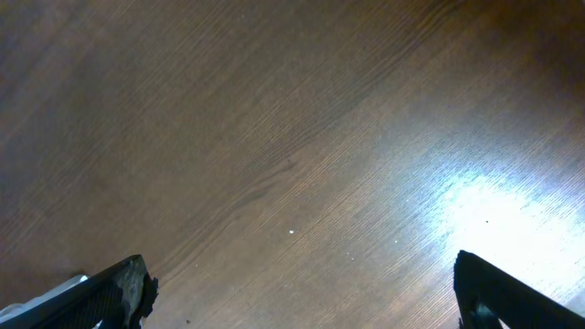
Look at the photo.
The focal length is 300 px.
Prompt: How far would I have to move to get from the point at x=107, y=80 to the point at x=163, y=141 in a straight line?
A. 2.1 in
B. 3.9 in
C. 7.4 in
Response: B.

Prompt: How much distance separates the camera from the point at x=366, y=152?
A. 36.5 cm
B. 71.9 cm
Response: A.

